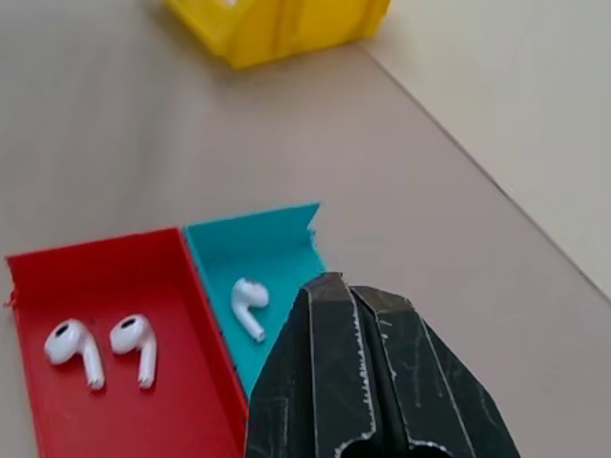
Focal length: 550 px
The z-distance from the camera to the surface at [439, 156] is three hundred eighty-three millimetres.
From the viewpoint of this photo, the surface at [511, 257] is three hundred thirty-three millimetres away.
The surface at [11, 345] is at a depth of two hundred twenty-seven millimetres.
The depth of the surface at [526, 195] is three hundred seventy-seven millimetres.
